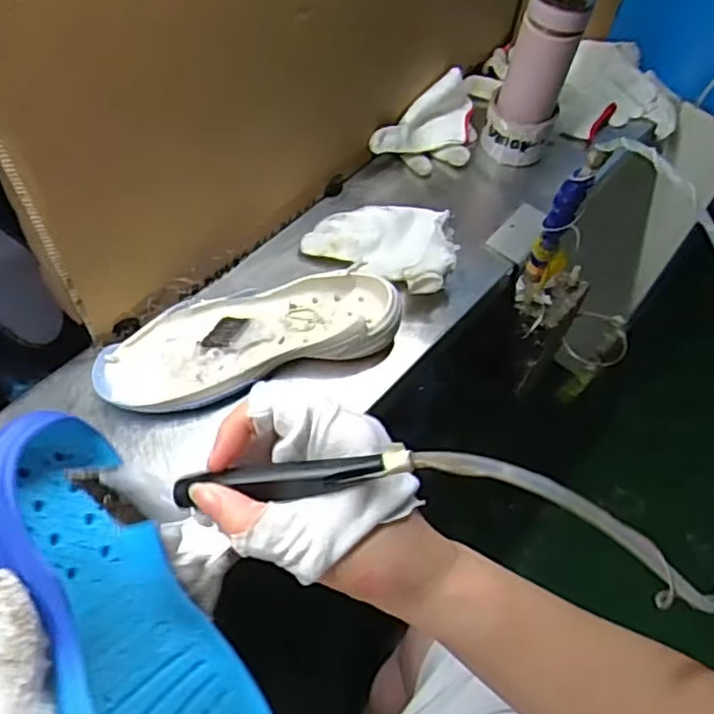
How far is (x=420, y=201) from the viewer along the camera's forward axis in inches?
33.07

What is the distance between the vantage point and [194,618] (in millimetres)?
380

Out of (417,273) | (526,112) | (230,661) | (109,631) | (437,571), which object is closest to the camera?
(437,571)

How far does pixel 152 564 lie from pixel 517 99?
67.7 cm

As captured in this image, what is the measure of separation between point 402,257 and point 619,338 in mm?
315

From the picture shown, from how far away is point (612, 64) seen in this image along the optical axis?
0.943 metres

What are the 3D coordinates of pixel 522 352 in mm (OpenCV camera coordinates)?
(211, -5, 872)

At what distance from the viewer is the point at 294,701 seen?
1093mm

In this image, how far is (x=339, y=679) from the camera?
109.1 cm

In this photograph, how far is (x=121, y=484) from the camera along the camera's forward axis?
12.83 inches

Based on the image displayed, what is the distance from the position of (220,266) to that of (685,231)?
2.509ft

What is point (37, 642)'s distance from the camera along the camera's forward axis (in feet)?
1.038

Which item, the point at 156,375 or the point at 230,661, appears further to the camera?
the point at 156,375

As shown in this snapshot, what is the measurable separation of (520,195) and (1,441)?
2.543 ft

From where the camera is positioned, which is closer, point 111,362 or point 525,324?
point 111,362

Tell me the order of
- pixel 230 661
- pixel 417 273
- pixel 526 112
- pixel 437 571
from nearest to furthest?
pixel 437 571
pixel 230 661
pixel 417 273
pixel 526 112

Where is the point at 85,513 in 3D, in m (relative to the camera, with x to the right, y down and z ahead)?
(-0.144, 0.083, 0.366)

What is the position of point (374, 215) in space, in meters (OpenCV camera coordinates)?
(0.019, -0.153, 0.746)

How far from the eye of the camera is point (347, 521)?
0.295 meters

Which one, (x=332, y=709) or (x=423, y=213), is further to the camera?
(x=332, y=709)

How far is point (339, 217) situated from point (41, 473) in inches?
18.46

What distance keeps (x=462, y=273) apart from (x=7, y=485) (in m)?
0.543

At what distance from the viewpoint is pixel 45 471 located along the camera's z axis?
1.169ft
